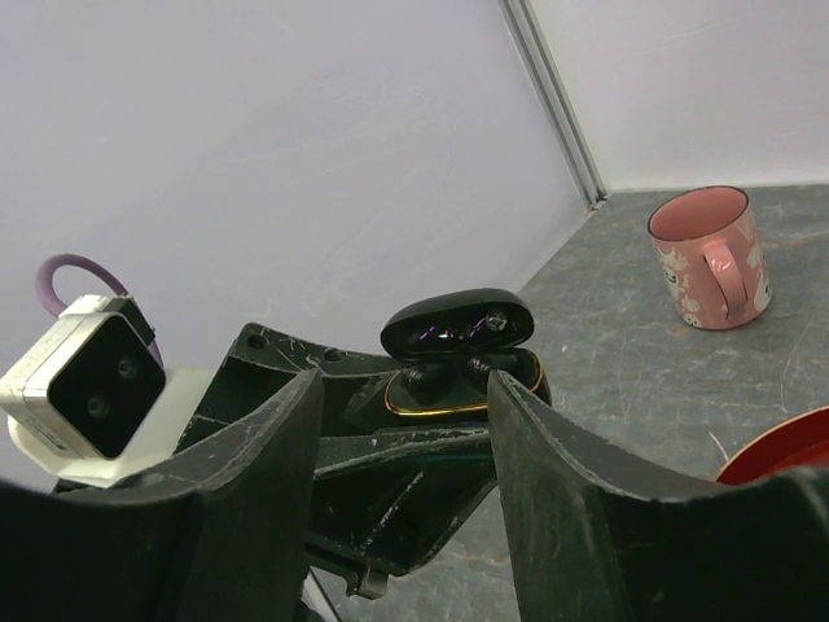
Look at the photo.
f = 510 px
Input: The red plate at (798, 441), left of the hand or right of it?
Output: right
Input: Tool tip moves 2cm along its heading. Still short of the small black earbud at (428, 381) afterwards?
Output: No.
Input: Forward gap along the tool axis between gripper tips and the red plate at (798, 441) in centimeters?
Output: 8.5
Input: How big is the sideways gap from the hand to the small black earbud at (428, 381), and which way in centimeters?
Output: 0.7 to the right
